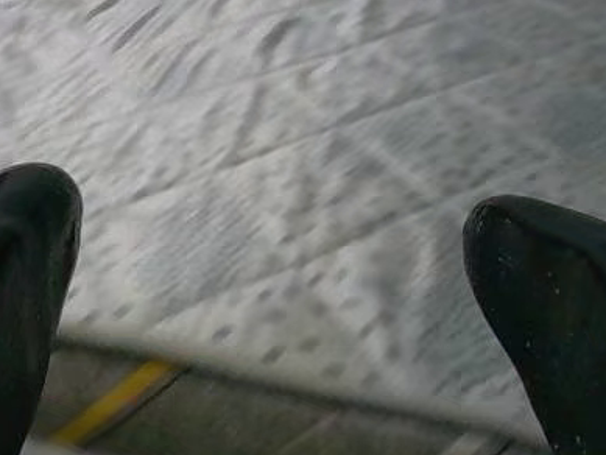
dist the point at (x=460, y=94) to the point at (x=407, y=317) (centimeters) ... 22.1
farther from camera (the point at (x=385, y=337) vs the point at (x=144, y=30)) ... point at (x=144, y=30)
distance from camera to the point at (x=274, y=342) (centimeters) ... 30.6
